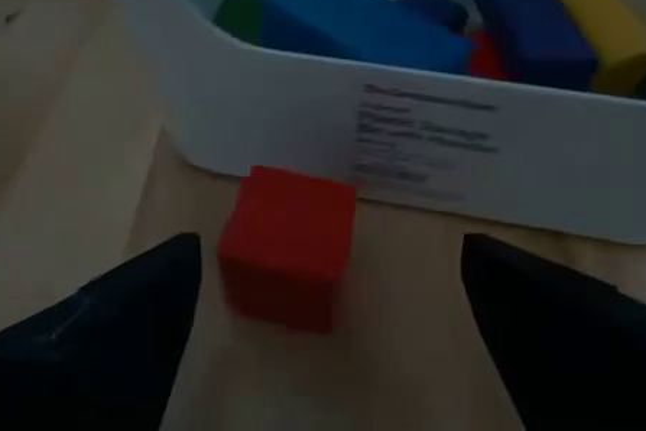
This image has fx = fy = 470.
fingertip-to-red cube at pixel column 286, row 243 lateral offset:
1.2 cm left.
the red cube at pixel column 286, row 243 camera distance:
11.3 cm.
